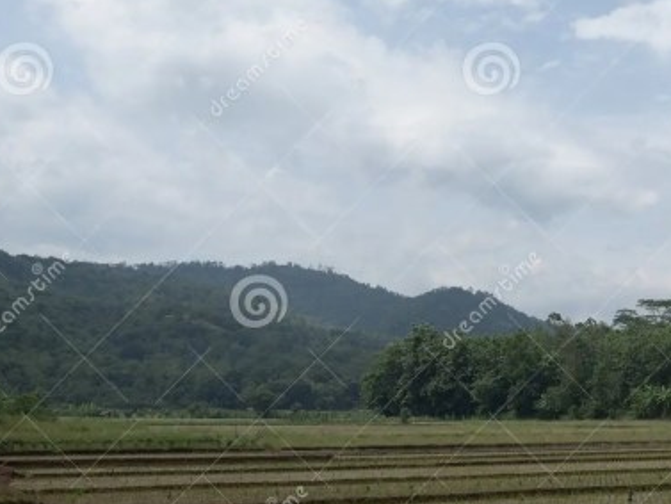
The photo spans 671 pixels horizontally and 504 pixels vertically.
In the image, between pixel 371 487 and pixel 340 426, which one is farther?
pixel 340 426

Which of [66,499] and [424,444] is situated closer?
[66,499]

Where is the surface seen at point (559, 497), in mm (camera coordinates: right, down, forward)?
(6850, 7479, 30722)

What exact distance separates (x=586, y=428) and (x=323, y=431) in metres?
23.6

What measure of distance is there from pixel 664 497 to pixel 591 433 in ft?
136

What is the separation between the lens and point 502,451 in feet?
172

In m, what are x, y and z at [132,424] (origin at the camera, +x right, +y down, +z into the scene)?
(-12.52, 10.66, 63.26)

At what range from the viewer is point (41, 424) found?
2133 inches

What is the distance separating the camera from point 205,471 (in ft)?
124

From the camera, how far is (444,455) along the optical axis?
4917 cm

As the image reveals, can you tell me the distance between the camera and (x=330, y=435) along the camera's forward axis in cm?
6318

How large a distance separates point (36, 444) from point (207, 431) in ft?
48.3

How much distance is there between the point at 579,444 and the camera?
58642 mm

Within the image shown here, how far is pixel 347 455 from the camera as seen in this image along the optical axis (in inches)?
1852

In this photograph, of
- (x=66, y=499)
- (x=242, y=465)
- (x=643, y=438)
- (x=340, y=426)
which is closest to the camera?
(x=66, y=499)

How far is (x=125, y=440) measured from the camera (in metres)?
48.9

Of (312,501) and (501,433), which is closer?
(312,501)

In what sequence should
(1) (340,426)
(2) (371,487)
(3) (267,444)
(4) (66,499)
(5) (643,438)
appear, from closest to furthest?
(4) (66,499), (2) (371,487), (3) (267,444), (5) (643,438), (1) (340,426)

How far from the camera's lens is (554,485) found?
1355 inches

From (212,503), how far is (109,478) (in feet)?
24.1

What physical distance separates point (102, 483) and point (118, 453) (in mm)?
12090

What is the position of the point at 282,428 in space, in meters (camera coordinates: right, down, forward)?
(-3.74, 12.45, 71.95)

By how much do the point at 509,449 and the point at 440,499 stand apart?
24.5 meters
